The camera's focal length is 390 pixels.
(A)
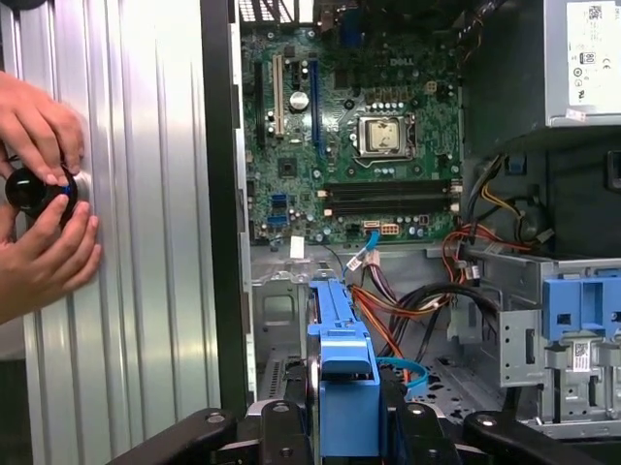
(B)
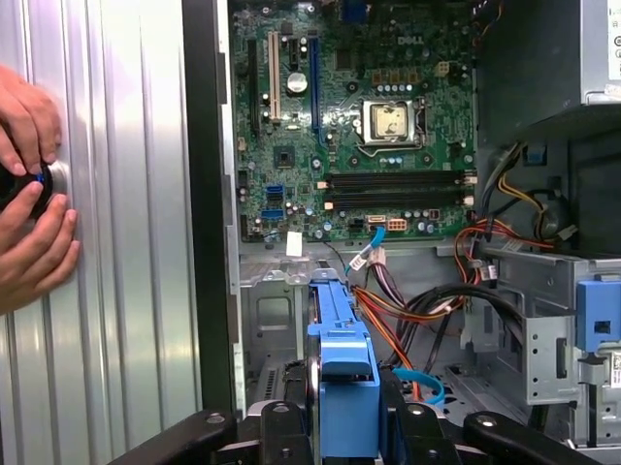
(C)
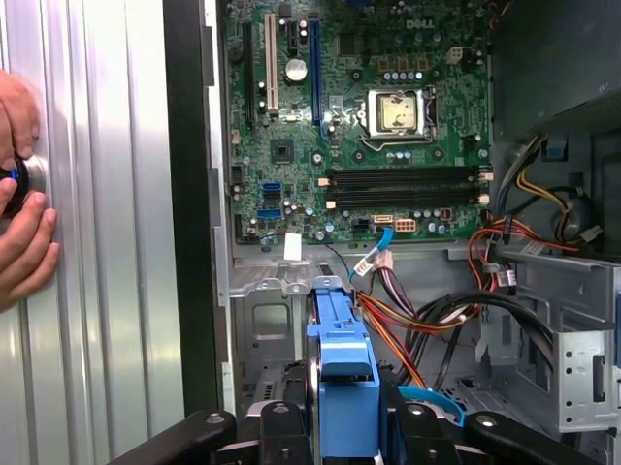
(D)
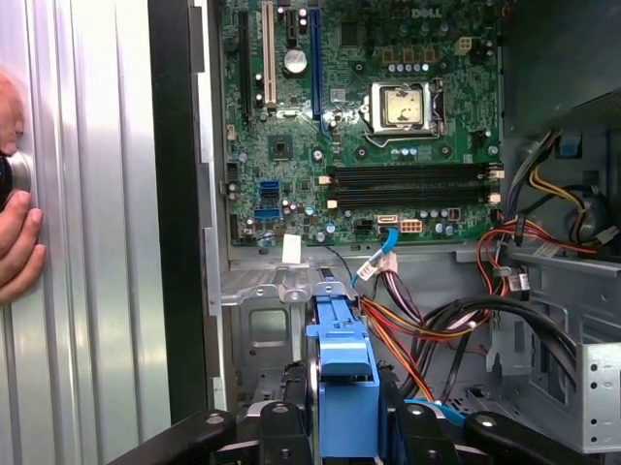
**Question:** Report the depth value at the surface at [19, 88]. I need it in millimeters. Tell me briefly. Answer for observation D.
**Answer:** About 351 mm.

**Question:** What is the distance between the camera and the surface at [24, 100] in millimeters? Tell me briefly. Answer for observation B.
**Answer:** Roughly 368 mm.

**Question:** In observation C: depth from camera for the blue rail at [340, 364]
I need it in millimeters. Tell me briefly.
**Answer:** Approximately 130 mm.

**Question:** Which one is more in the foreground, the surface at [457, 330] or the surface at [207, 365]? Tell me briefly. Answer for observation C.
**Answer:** I'd say the surface at [207, 365].

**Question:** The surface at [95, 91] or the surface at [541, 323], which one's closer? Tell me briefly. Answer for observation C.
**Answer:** That's the surface at [541, 323].

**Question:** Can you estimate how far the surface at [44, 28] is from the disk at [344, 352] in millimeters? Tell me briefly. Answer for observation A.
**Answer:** ~514 mm

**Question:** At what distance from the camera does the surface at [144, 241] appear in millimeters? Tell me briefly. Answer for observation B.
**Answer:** Around 415 mm.

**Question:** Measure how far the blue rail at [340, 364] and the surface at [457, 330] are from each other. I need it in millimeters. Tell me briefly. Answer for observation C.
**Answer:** I'd say 289 mm.

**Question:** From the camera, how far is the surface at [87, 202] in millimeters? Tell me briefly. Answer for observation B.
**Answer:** Close to 411 mm.

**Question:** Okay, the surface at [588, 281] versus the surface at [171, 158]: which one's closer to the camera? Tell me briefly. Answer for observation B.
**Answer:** The surface at [588, 281] is nearer.

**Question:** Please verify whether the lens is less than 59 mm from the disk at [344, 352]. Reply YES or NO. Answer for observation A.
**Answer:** NO

